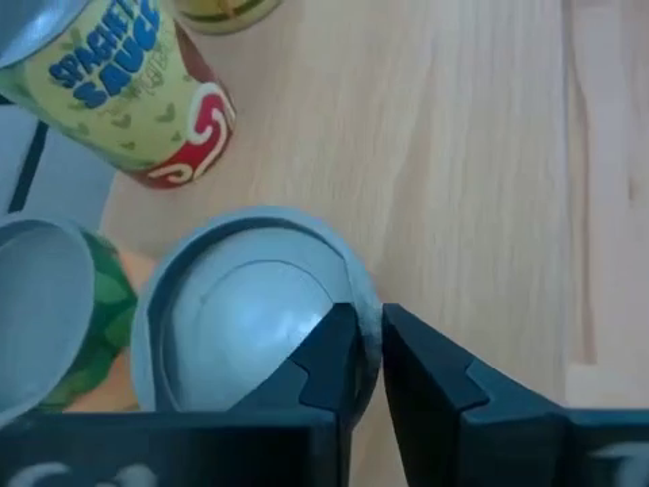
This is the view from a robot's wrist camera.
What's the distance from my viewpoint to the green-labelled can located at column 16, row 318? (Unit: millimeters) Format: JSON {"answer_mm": 138}
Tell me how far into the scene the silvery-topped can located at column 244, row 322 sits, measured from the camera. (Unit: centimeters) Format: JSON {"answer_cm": 11.2}
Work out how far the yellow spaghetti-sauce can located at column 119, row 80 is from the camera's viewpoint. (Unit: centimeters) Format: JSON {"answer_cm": 13.7}
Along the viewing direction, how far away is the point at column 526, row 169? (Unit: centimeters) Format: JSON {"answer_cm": 15.5}
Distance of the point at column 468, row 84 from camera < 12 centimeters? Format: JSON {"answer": false}
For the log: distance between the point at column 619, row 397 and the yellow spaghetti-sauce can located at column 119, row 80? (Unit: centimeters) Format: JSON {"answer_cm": 29.4}
